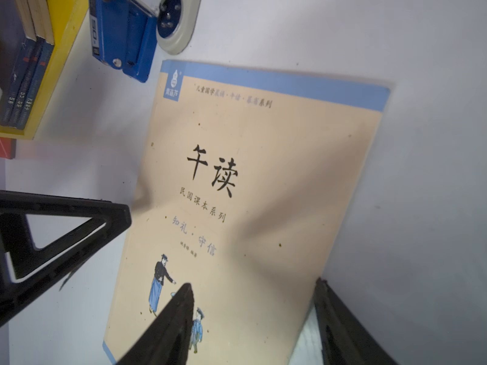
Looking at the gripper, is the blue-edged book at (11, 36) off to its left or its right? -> The answer is left.
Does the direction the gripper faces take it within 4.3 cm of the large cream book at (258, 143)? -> no
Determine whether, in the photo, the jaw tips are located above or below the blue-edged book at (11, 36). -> In the photo, the jaw tips are below the blue-edged book at (11, 36).
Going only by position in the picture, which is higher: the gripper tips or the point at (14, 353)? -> In the picture, the gripper tips appear higher than the point at (14, 353).
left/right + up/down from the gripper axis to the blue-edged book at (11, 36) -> Shift 31.8 cm to the left and 12.5 cm up.
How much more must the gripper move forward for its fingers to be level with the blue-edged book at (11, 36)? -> 25.1 cm from the fingertips.
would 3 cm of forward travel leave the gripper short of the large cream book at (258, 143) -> yes
